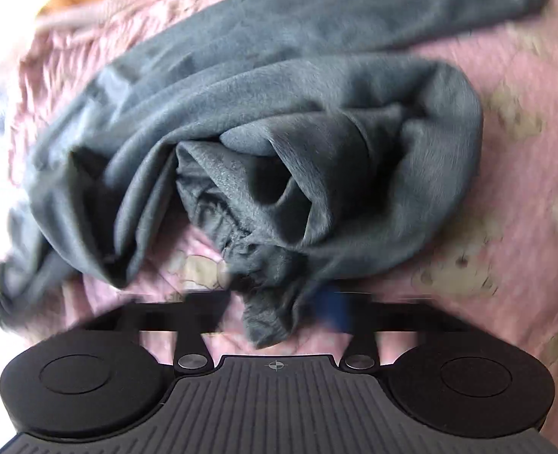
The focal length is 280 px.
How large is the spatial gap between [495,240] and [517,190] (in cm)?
4.7

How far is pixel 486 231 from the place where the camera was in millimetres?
154

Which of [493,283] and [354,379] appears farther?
[493,283]

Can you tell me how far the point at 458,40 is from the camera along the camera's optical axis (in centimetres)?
20.6

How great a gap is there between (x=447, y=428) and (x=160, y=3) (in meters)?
0.696

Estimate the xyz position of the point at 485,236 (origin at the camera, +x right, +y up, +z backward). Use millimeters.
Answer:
(139, -7, -154)

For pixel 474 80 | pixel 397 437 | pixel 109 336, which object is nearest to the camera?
pixel 397 437

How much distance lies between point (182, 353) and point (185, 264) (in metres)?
0.171

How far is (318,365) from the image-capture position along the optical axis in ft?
0.194

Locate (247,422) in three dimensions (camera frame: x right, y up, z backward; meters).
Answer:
(-0.006, -0.036, -0.043)

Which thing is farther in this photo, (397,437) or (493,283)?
(493,283)

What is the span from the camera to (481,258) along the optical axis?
0.496 feet

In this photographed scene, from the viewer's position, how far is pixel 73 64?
0.474 meters

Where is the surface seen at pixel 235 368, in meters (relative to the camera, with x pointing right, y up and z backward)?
(-0.010, -0.032, -0.058)

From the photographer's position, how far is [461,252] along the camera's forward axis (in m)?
0.158

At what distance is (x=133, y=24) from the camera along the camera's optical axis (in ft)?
1.479

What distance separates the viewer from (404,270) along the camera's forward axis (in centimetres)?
15.3

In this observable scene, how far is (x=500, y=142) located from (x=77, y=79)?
2.598ft

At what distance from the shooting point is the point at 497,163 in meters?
0.164

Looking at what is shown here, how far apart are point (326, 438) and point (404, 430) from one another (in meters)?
0.015

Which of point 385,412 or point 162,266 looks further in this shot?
point 162,266

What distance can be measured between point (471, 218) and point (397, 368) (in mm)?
153

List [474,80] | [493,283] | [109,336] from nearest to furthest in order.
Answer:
[109,336]
[493,283]
[474,80]
